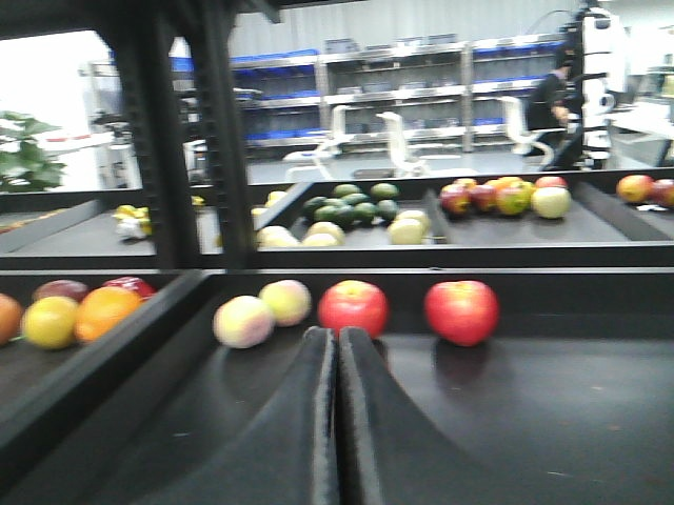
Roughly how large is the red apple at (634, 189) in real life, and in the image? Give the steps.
Actual span ~ 7.5 cm
Edges: (634, 175), (634, 203)
Span in the image = 203 - 175 = 28 px
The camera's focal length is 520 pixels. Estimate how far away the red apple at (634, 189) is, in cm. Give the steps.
Distance from the camera = focal length * actual span / span in the image = 520 * 7.5 / 28 = 139.3 cm
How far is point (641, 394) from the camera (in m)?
0.60
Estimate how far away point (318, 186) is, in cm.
165.7
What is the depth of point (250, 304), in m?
0.76
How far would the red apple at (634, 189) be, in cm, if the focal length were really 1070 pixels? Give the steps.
Distance from the camera = focal length * actual span / span in the image = 1070 * 7.5 / 28 = 286.6 cm
